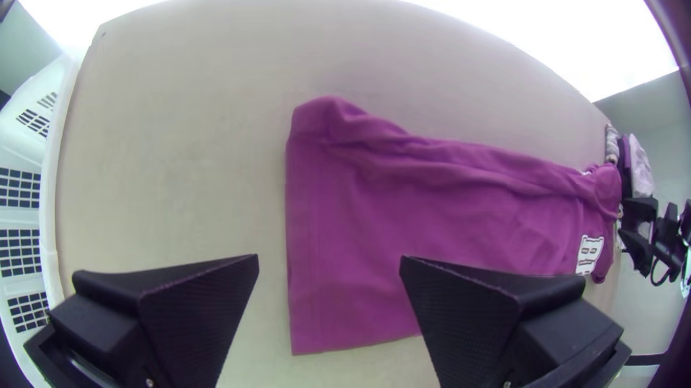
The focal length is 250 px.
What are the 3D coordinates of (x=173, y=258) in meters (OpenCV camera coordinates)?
(-0.116, 0.045, 0.157)

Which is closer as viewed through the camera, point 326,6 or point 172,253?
point 172,253

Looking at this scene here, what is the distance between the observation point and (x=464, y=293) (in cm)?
6.1

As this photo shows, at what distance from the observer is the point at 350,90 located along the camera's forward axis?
18.8cm

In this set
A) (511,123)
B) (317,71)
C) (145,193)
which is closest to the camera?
(145,193)

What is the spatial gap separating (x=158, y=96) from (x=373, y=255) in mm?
217

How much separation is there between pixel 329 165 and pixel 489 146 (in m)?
0.16

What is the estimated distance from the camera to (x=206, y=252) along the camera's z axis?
0.530 ft

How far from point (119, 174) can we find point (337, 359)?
0.24 metres

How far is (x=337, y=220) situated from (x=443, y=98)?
6.02 inches

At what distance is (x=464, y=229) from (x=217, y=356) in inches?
7.52

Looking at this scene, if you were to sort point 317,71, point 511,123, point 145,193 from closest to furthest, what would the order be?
point 145,193
point 317,71
point 511,123

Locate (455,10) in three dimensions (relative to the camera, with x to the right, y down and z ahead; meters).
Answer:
(0.168, -0.249, 0.224)

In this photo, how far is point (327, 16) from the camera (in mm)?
191

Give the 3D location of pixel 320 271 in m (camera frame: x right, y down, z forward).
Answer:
(-0.005, 0.051, 0.166)

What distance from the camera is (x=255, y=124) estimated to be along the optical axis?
0.17 m

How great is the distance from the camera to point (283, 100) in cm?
17.8

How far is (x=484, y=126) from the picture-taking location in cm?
21.0

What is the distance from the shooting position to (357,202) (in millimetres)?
175

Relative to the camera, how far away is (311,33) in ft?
0.61

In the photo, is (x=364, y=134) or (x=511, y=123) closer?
(x=364, y=134)

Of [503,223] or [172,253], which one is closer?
[172,253]

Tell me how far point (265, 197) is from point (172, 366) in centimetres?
13.4
